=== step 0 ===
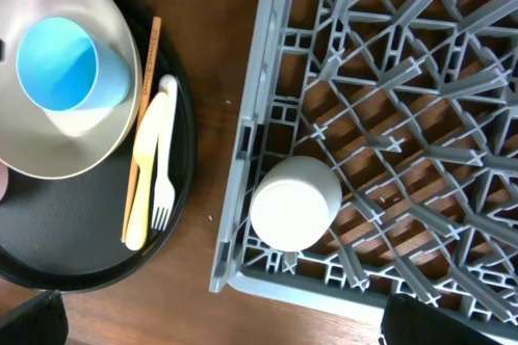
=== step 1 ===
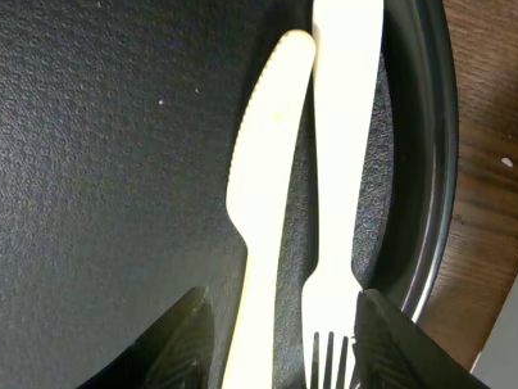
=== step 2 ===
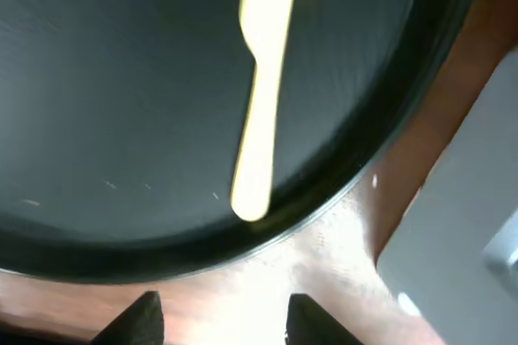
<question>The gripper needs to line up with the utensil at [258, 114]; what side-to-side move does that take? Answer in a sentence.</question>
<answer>The left/right gap between the gripper fingers and the utensil at [258, 114] measures 18mm right.</answer>
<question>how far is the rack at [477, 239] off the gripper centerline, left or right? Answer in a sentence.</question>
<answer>Taken left-right from the claw, the rack at [477, 239] is located 126mm right.</answer>
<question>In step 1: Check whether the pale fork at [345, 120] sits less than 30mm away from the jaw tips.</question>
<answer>no</answer>
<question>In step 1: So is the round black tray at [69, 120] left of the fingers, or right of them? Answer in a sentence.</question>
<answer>The side of the gripper that the round black tray at [69, 120] is on is the left.</answer>
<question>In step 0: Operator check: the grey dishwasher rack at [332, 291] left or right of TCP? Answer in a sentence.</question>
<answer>Relative to my fingers, the grey dishwasher rack at [332, 291] is on my right.</answer>
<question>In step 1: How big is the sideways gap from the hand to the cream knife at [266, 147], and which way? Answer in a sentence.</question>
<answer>The TCP must translate sideways to align with the cream knife at [266, 147], by 6mm left.</answer>
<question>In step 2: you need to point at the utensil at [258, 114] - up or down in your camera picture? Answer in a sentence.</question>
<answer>In my own camera frame, to point at the utensil at [258, 114] I have to go up.</answer>
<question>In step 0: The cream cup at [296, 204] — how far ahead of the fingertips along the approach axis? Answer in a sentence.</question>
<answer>Along the gripper's pointing direction, the cream cup at [296, 204] lies ahead of the fingertips by 140mm.</answer>
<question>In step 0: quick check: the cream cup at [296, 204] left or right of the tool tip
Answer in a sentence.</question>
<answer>Horizontally, the cream cup at [296, 204] is offset from the gripper to the right.</answer>
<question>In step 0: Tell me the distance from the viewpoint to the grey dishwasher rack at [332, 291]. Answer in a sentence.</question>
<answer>Relative to the camera, the grey dishwasher rack at [332, 291] sits at a depth of 333mm.</answer>
